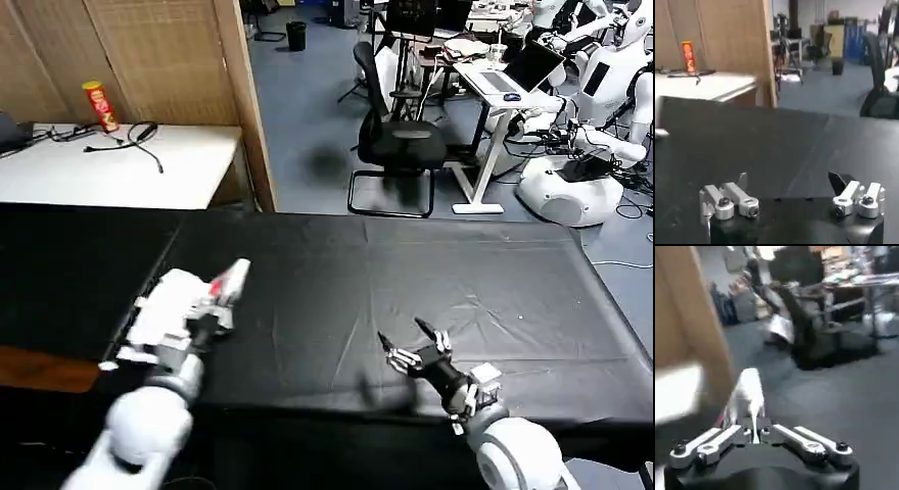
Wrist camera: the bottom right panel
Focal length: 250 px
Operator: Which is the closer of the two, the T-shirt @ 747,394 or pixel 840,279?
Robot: T-shirt @ 747,394
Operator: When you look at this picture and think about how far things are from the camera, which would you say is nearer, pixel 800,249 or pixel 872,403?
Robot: pixel 872,403
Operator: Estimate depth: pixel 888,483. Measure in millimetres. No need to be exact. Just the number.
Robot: 342
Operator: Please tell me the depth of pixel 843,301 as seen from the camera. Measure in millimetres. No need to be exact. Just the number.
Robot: 4031
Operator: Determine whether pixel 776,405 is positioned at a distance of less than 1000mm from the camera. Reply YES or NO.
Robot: YES
